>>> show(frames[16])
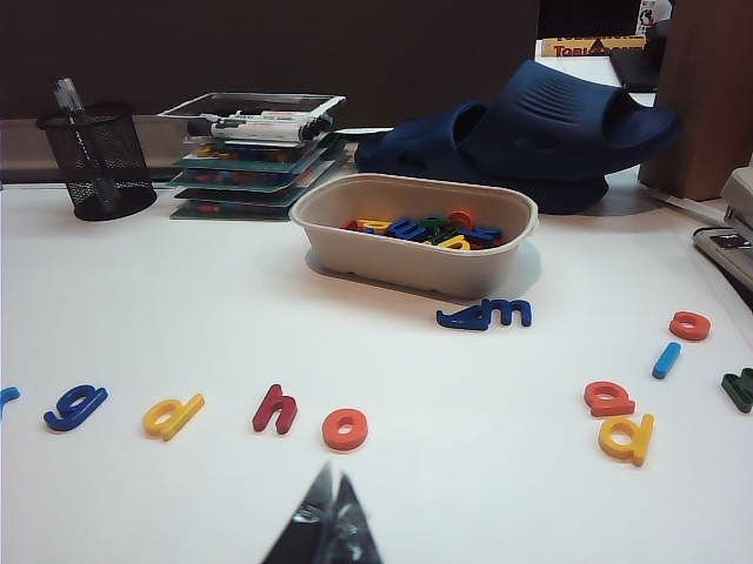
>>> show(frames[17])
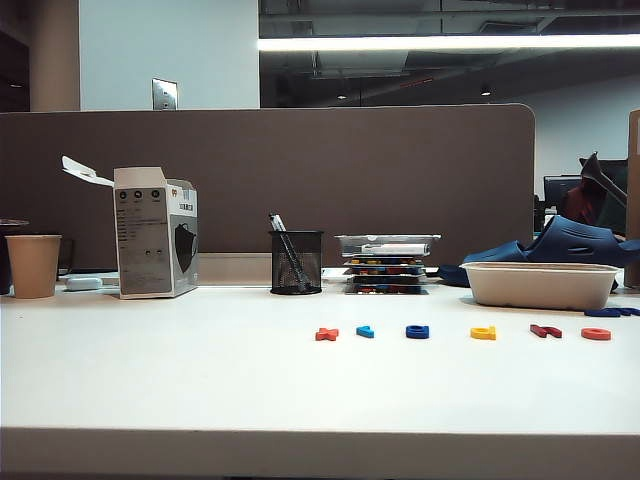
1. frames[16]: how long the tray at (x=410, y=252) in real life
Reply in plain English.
Measured along its longest side, the tray at (x=410, y=252) is about 165 millimeters.
